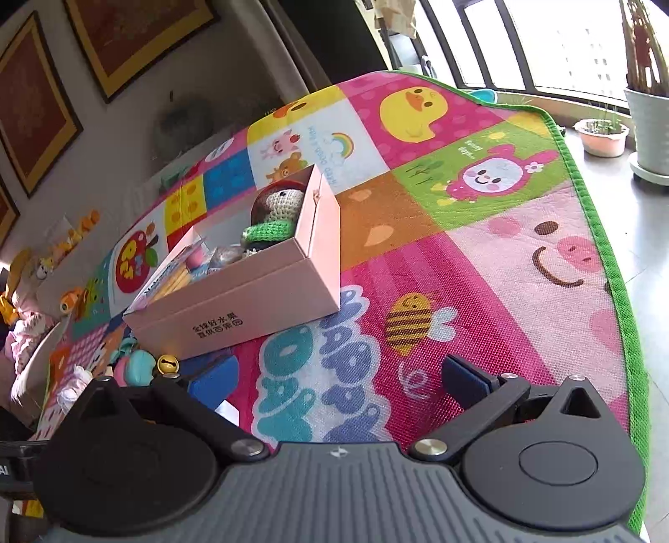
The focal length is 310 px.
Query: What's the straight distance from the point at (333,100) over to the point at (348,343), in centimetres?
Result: Looks like 46.7 cm.
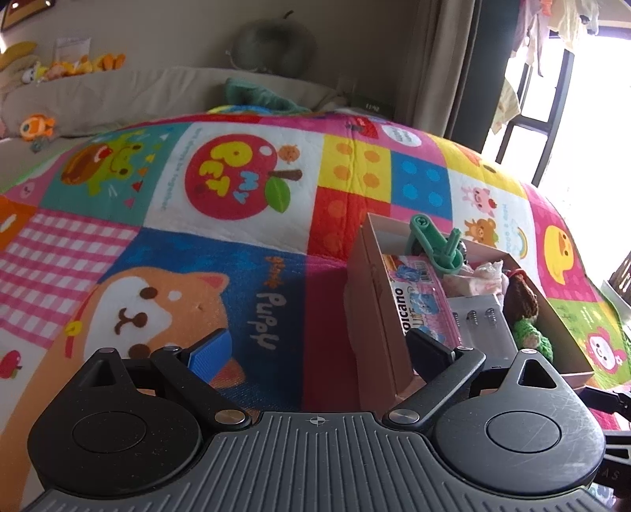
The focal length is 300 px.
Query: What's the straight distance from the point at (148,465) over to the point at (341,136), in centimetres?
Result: Looks like 42.7 cm.
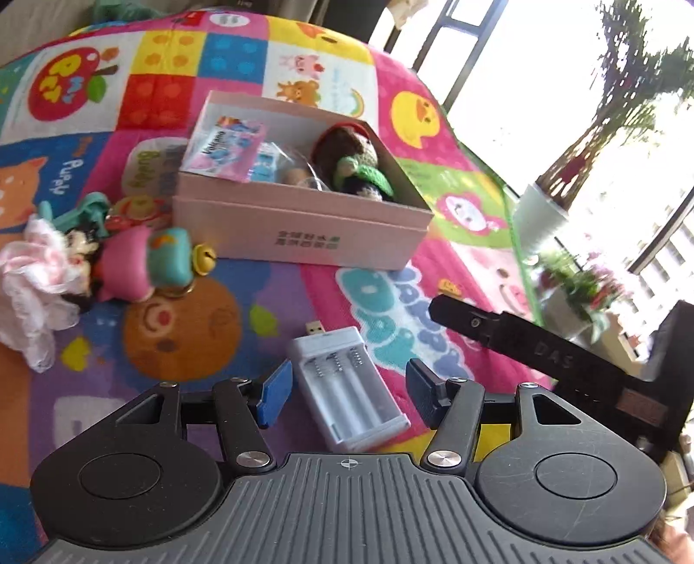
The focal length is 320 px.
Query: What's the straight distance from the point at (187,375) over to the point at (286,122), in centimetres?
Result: Looks like 29.6 cm.
